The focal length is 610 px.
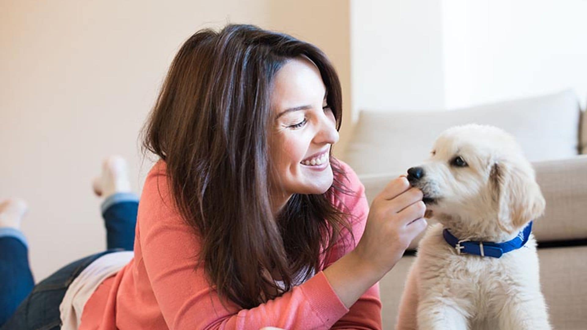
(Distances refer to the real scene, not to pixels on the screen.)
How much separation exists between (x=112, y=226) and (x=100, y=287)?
626 millimetres

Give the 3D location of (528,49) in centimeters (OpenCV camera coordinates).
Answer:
(104, -52, 272)

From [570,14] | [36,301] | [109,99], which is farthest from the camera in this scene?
[109,99]

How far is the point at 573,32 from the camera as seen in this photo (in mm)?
2600

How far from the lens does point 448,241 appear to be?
1165 millimetres

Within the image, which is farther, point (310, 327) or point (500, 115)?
point (500, 115)

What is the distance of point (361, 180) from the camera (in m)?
1.93

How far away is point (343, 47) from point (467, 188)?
77.5 inches

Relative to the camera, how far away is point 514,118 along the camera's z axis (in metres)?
2.20

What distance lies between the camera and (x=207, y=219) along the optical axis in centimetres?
101

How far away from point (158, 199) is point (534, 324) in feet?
2.20

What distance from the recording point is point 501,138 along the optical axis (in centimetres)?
118

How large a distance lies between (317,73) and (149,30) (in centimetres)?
223

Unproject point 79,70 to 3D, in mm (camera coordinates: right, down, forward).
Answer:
(-1105, -487, 3164)

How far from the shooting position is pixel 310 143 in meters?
1.03

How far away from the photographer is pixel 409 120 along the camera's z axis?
2445mm

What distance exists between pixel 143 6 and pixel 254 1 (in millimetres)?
574

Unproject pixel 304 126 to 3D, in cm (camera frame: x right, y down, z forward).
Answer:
(2, -6, 103)

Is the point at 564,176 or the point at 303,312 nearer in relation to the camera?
the point at 303,312

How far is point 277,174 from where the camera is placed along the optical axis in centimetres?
103

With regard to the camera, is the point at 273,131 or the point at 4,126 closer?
the point at 273,131

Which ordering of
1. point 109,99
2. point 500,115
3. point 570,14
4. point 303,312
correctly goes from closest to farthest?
point 303,312 < point 500,115 < point 570,14 < point 109,99

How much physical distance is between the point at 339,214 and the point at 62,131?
7.69 feet
